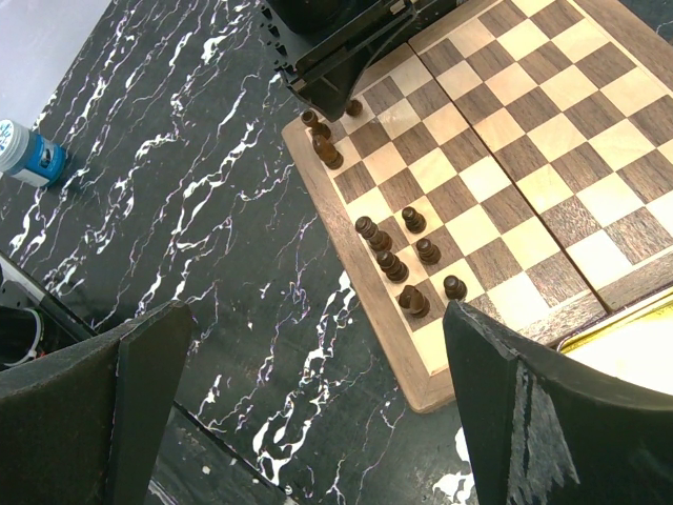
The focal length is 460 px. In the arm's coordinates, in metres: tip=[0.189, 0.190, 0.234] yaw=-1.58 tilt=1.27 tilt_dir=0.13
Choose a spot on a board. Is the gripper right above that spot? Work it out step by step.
Board: at (420, 165)
Where the gripper would land: (446, 376)
Gap right in the picture ~ 0.000 m
Gap up in the picture ~ 0.164 m
Picture right, in the arm's axes = (cos(yaw), sin(yaw)) = (cos(-1.58), sin(-1.58)) = (-0.009, -1.000)
Picture up, in the arm's axes = (-sin(yaw), cos(yaw)) = (1.000, -0.009)
Move = gap right * picture right + gap up * picture up = 0.000 * (-0.009, -1.000) + 0.164 * (1.000, -0.009) = (0.164, -0.001) m
Target = tip + move = (0.189, 0.190) + (0.164, -0.001) = (0.353, 0.189) m
Distance to move = sqrt(0.164**2 + (-0.001)**2) = 0.164 m
Lined up (within 0.02 m)? 0.164 >= 0.02, so no
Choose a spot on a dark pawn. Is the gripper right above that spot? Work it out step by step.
Dark pawn: at (394, 268)
Where the gripper would land: (446, 376)
Gap right in the picture ~ -0.020 m
Gap up in the picture ~ 0.071 m
Picture right, in the arm's axes = (cos(yaw), sin(yaw)) = (cos(-1.58), sin(-1.58)) = (-0.009, -1.000)
Picture up, in the arm's axes = (-sin(yaw), cos(yaw)) = (1.000, -0.009)
Move = gap right * picture right + gap up * picture up = -0.020 * (-0.009, -1.000) + 0.071 * (1.000, -0.009) = (0.071, 0.019) m
Target = tip + move = (0.189, 0.190) + (0.071, 0.019) = (0.260, 0.209) m
Distance to move = sqrt(0.071**2 + 0.019**2) = 0.073 m
Lined up (within 0.02 m)? 0.073 >= 0.02, so no
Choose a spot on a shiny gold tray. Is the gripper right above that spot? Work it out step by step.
Shiny gold tray: at (670, 346)
Where the gripper would land: (446, 376)
Gap right in the picture ~ 0.143 m
Gap up in the picture ~ 0.009 m
Picture right, in the arm's axes = (cos(yaw), sin(yaw)) = (cos(-1.58), sin(-1.58)) = (-0.009, -1.000)
Picture up, in the arm's axes = (-sin(yaw), cos(yaw)) = (1.000, -0.009)
Move = gap right * picture right + gap up * picture up = 0.143 * (-0.009, -1.000) + 0.009 * (1.000, -0.009) = (0.008, -0.143) m
Target = tip + move = (0.189, 0.190) + (0.008, -0.143) = (0.197, 0.047) m
Distance to move = sqrt(0.008**2 + (-0.143)**2) = 0.143 m
Lined up (within 0.02 m)? 0.143 >= 0.02, so no
